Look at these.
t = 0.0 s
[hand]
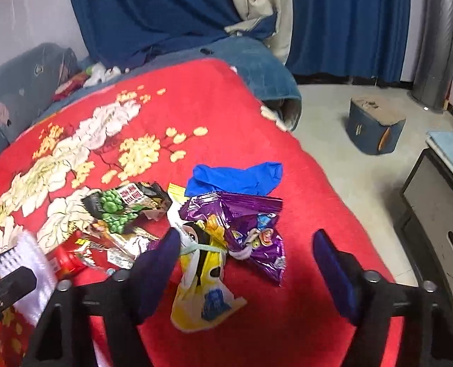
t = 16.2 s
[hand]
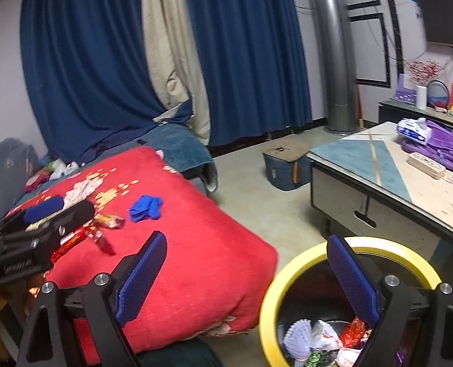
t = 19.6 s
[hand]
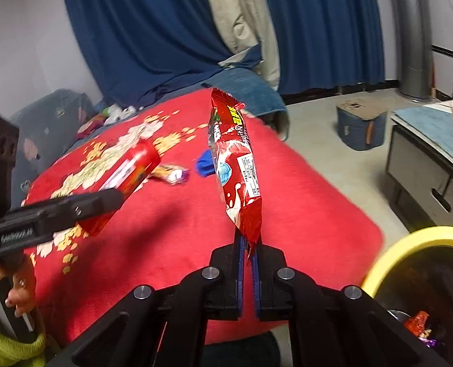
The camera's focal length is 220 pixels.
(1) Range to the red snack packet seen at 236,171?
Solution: Roughly 0.120 metres
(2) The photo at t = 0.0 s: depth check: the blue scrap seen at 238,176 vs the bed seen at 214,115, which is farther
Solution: The bed
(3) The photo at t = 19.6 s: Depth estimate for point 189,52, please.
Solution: Roughly 1.515 metres
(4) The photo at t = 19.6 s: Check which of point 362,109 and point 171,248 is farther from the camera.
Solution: Point 362,109
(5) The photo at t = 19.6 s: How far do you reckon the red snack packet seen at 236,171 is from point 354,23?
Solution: Roughly 2.158 metres
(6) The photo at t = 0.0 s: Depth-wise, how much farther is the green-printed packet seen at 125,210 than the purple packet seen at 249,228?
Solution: Roughly 0.041 metres
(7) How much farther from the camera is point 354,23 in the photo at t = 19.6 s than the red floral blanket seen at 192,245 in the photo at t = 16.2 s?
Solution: 1.004 metres
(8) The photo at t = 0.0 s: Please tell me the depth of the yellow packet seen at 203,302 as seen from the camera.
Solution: Roughly 0.116 metres
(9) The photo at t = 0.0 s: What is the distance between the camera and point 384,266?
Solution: Roughly 0.135 metres
